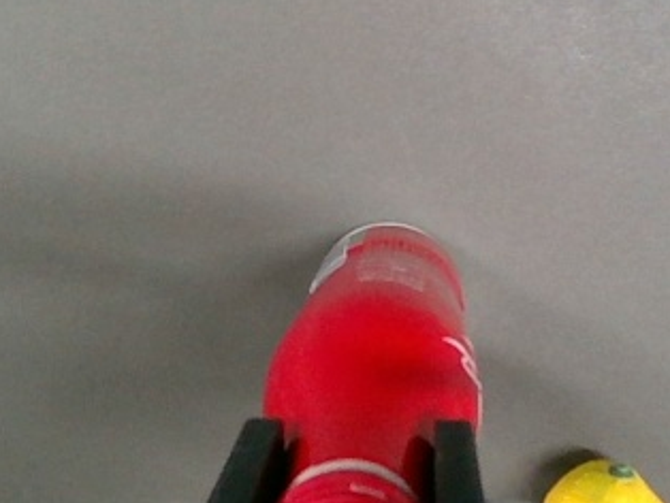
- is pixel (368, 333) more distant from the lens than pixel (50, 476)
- no
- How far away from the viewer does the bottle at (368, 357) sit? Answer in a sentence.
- It's 15.5 cm away.
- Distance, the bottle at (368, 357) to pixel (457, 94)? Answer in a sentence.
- That's roughly 15.0 cm.
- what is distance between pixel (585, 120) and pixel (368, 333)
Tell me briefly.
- Close to 15.5 cm.
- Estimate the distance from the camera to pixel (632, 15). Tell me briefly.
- About 27.0 cm from the camera.
